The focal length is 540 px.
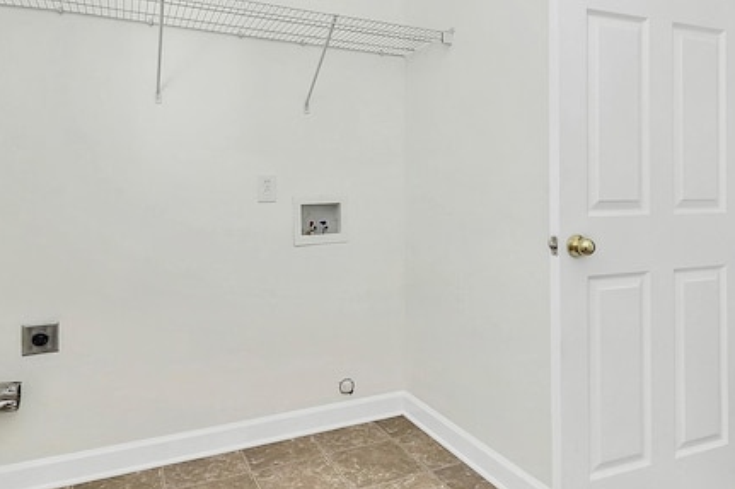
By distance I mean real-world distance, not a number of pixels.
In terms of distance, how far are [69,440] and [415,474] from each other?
4.28 ft

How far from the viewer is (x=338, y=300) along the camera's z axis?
252 centimetres

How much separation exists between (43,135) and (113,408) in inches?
41.7

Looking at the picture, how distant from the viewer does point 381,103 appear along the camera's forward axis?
99.9 inches

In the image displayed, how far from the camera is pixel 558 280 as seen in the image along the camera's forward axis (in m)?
1.53

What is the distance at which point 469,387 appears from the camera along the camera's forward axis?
87.8 inches

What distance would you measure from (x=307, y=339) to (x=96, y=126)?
1.24 metres

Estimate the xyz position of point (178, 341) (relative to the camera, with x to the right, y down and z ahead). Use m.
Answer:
(-0.76, 0.39, 2.22)

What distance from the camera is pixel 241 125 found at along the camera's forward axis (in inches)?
88.5

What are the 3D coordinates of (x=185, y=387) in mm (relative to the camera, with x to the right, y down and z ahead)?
(-738, 573, 2250)

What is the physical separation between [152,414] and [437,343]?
1206 mm

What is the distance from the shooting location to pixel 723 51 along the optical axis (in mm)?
1703

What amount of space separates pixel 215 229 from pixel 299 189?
0.40 metres

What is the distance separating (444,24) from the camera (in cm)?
226

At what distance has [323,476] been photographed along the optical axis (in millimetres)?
2132

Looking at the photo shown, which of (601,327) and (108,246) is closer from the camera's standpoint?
(601,327)

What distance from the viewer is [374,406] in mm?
2627

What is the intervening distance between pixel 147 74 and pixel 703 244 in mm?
2077

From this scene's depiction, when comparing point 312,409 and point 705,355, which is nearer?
point 705,355

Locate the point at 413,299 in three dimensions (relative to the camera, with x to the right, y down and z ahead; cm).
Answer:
(22, 26, 262)

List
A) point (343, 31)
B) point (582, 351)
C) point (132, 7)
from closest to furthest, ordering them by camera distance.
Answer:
point (582, 351)
point (132, 7)
point (343, 31)

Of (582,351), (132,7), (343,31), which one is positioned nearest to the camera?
(582,351)
